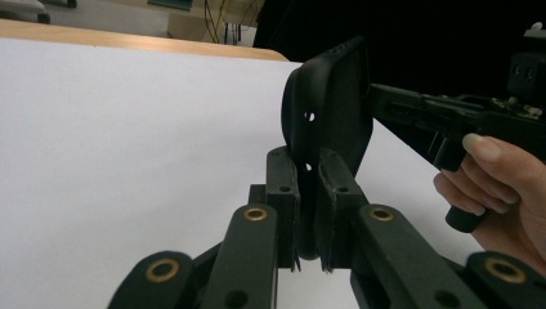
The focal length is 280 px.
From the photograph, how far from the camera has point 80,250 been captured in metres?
0.172

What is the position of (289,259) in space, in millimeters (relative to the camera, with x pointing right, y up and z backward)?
(4, -30, -80)

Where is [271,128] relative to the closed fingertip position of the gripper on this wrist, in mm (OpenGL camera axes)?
(-13, 41, -245)

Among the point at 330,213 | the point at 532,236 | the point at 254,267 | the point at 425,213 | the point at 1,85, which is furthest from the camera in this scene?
the point at 425,213

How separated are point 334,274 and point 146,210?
0.514 ft

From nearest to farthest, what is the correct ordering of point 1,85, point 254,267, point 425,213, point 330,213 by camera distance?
point 254,267, point 330,213, point 1,85, point 425,213

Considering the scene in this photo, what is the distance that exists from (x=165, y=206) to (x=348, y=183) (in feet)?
0.574

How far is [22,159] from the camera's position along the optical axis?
0.665 feet

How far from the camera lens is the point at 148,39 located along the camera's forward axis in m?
0.461

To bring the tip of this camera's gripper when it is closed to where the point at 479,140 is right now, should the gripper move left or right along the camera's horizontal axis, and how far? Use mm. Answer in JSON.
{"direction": "right", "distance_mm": 123}

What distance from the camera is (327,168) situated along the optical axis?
0.092 meters

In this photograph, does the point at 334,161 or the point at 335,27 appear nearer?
the point at 334,161

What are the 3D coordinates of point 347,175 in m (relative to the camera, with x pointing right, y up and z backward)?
(0.023, -0.007, -0.086)

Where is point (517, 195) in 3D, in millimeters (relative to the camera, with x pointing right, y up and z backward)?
(176, -30, -200)

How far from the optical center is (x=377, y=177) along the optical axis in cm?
36.2

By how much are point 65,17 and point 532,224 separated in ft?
6.970

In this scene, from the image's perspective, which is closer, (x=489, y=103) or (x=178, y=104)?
(x=489, y=103)

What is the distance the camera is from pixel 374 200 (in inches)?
12.65

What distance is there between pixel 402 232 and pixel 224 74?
0.397 meters

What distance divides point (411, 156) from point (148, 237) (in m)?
0.399

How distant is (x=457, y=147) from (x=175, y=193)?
219 mm

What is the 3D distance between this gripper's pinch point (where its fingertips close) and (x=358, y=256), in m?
0.047

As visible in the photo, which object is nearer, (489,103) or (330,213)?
(330,213)

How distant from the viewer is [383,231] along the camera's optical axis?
64mm

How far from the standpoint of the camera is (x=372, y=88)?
222 millimetres

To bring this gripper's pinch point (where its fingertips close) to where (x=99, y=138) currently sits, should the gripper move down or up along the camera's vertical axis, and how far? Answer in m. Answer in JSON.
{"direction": "up", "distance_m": 0.021}

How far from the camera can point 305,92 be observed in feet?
0.309
